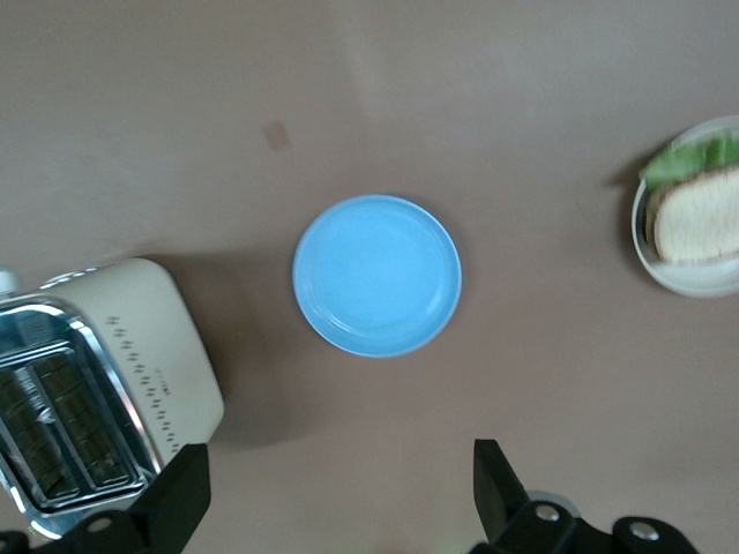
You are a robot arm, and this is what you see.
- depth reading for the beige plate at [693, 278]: 0.535 m
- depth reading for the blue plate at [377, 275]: 0.547 m
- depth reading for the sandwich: 0.509 m
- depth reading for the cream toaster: 0.402 m
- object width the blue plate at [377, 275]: 0.200 m
